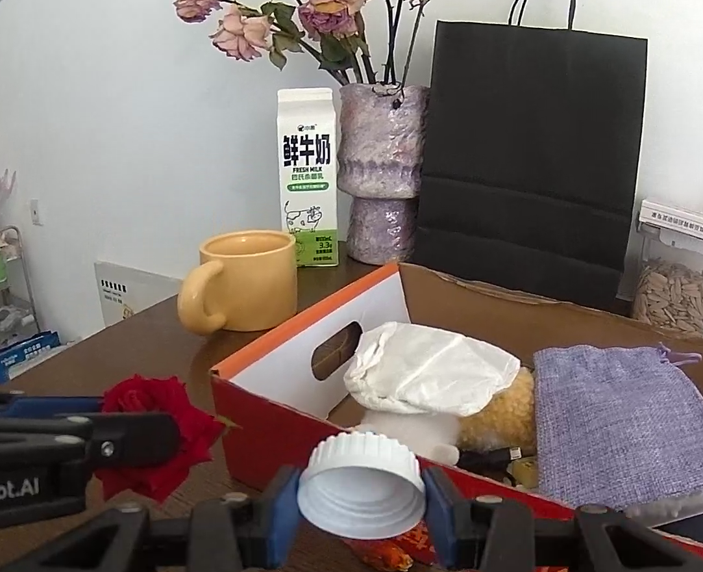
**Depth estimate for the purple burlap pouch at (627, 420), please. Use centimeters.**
20.2 centimeters

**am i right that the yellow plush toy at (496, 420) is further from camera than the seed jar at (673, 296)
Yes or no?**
No

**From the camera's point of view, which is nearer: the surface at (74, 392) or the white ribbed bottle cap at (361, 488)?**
The white ribbed bottle cap at (361, 488)

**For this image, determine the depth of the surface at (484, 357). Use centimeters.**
25.9 centimeters

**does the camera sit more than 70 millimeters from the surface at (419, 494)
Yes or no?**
Yes

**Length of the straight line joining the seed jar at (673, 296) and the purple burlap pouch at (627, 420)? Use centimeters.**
32.5 centimeters

